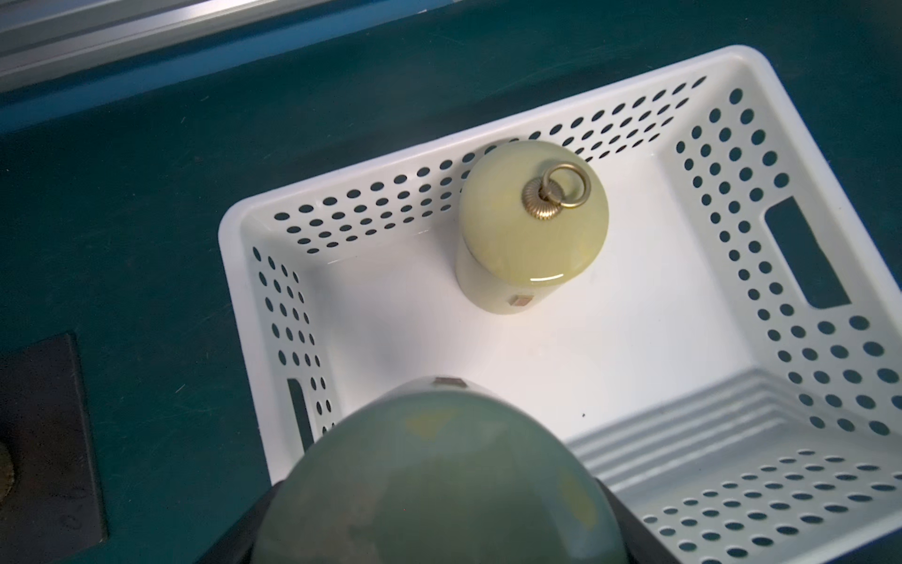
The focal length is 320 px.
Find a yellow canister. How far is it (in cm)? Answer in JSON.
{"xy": [532, 229], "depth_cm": 16.0}
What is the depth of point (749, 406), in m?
0.233
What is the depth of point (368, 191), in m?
0.192
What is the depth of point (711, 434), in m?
0.228
